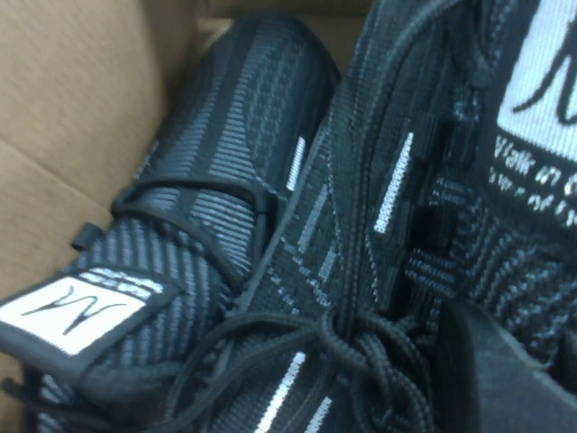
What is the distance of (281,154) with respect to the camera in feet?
0.661

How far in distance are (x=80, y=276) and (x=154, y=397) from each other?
0.133 feet

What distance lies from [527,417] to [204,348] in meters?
0.097

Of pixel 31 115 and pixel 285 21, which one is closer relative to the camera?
pixel 31 115

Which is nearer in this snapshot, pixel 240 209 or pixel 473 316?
pixel 473 316

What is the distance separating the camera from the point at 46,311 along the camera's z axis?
13.4 cm

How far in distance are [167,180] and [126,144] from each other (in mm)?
60

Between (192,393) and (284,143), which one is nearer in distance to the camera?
(192,393)

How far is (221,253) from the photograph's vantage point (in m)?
0.172

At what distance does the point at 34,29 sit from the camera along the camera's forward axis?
0.593ft

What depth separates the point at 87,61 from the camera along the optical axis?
0.686 ft

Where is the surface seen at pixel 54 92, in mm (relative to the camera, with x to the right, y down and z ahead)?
(-81, -48, 194)

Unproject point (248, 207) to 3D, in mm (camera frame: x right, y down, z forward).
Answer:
(-13, -8, 187)

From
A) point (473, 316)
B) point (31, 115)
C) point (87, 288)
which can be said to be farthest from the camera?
point (31, 115)

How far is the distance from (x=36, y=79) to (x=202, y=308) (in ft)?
0.321

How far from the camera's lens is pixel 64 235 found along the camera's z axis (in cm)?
20.9

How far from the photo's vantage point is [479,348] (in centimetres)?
8.7

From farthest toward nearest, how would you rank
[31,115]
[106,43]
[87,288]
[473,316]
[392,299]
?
[106,43]
[31,115]
[87,288]
[392,299]
[473,316]

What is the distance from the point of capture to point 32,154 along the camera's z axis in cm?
18.8

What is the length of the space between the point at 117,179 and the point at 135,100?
37mm

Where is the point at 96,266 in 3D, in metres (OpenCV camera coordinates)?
(-0.055, 0.011, 0.162)

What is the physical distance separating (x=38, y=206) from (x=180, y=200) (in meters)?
0.052

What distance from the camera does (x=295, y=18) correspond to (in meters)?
0.241
